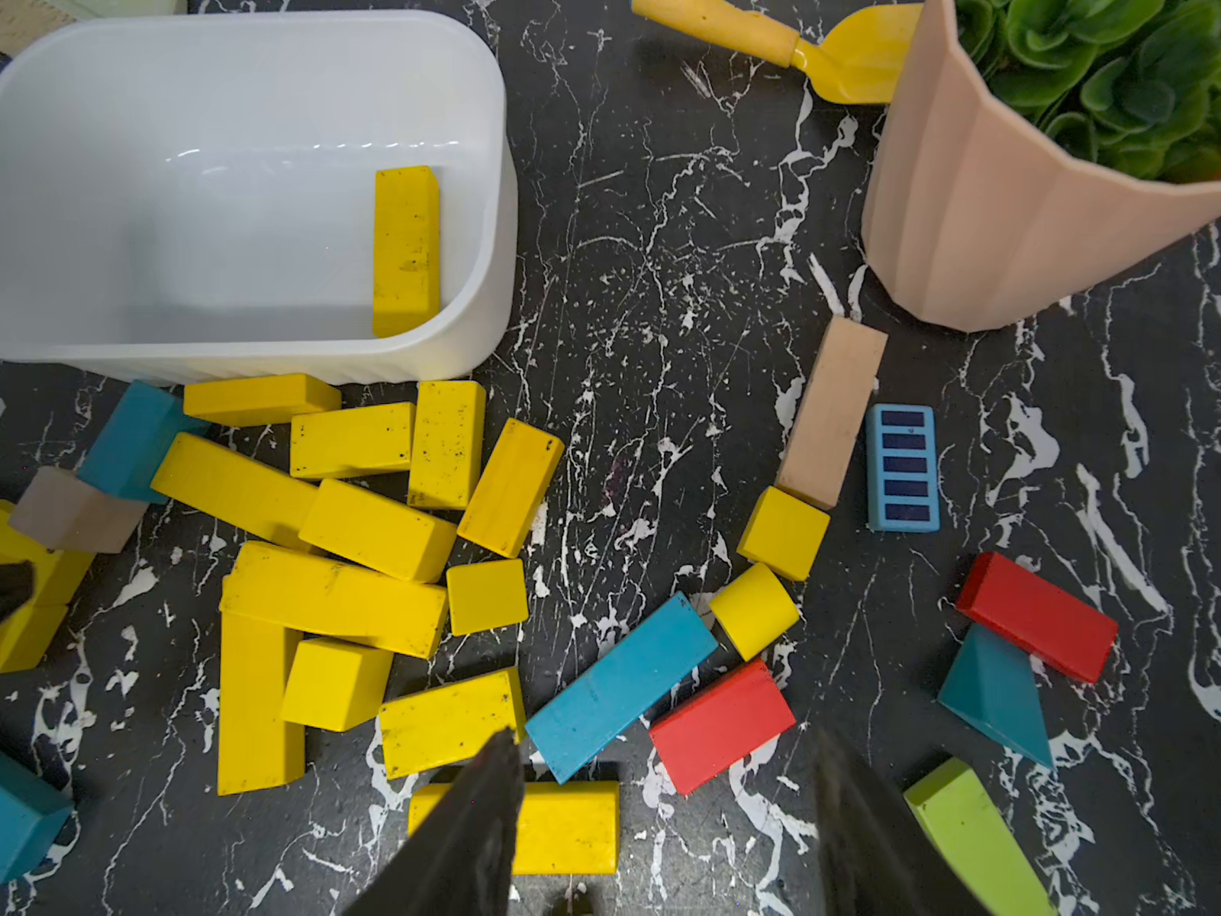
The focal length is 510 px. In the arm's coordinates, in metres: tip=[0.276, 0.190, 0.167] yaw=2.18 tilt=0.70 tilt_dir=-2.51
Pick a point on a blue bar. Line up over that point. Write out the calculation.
Blue bar: pixel (662, 650)
Going straight down, the gripper lands at: (679, 665)
Gap right in the image: about -0.008 m
Gap up in the image: about 0.006 m
Image right, in the arm's axes = (cos(yaw), sin(yaw)) = (cos(2.18), sin(2.18)) = (-0.572, 0.820)
Image up, in the arm's axes = (-sin(yaw), cos(yaw)) = (-0.820, -0.572)
Move = gap right * image right + gap up * image up = -0.008 * (-0.572, 0.820) + 0.006 * (-0.820, -0.572) = (0.000, -0.010) m
Goal = tip + move = (0.276, 0.190) + (0.000, -0.010) = (0.276, 0.180) m
Length of the move = sqrt(0.000^2 + (-0.010)^2) = 0.010 m
Lined up before the move (within 0.02 m)? 0.010 < 0.02, so yes
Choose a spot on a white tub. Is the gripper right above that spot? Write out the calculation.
White tub: pixel (179, 147)
Going straight down, the gripper lands at: (679, 665)
Gap right in the image: about -0.281 m
Gap up in the image: about 0.256 m
Image right, in the arm's axes = (cos(yaw), sin(yaw)) = (cos(2.18), sin(2.18)) = (-0.572, 0.820)
Image up, in the arm's axes = (-sin(yaw), cos(yaw)) = (-0.820, -0.572)
Move = gap right * image right + gap up * image up = -0.281 * (-0.572, 0.820) + 0.256 * (-0.820, -0.572) = (-0.049, -0.377) m
Goal = tip + move = (0.276, 0.190) + (-0.049, -0.377) = (0.227, -0.187) m
Length of the move = sqrt((-0.049)^2 + (-0.377)^2) = 0.380 m
Lined up (within 0.02 m)? 0.380 >= 0.02, so no
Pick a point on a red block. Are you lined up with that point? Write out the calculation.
Red block: pixel (728, 720)
Going straight down, the gripper lands at: (679, 665)
Gap right in the image: about 0.021 m
Gap up in the image: about -0.022 m
Image right, in the arm's axes = (cos(yaw), sin(yaw)) = (cos(2.18), sin(2.18)) = (-0.572, 0.820)
Image up, in the arm's axes = (-sin(yaw), cos(yaw)) = (-0.820, -0.572)
Move = gap right * image right + gap up * image up = 0.021 * (-0.572, 0.820) + (-0.022) * (-0.820, -0.572) = (0.006, 0.030) m
Goal = tip + move = (0.276, 0.190) + (0.006, 0.030) = (0.282, 0.220) m
Length of the move = sqrt(0.006^2 + 0.030^2) = 0.031 m
Lined up (within 0.02 m)? 0.031 >= 0.02, so no
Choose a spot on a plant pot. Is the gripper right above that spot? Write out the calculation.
Plant pot: pixel (998, 224)
Going straight down, the gripper lands at: (679, 665)
Gap right in the image: about 0.119 m
Gap up in the image: about 0.153 m
Image right, in the arm's axes = (cos(yaw), sin(yaw)) = (cos(2.18), sin(2.18)) = (-0.572, 0.820)
Image up, in the arm's axes = (-sin(yaw), cos(yaw)) = (-0.820, -0.572)
Move = gap right * image right + gap up * image up = 0.119 * (-0.572, 0.820) + 0.153 * (-0.820, -0.572) = (-0.194, 0.010) m
Goal = tip + move = (0.276, 0.190) + (-0.194, 0.010) = (0.082, 0.200) m
Length of the move = sqrt((-0.194)^2 + 0.010^2) = 0.194 m
Lined up (within 0.02 m)? 0.194 >= 0.02, so no
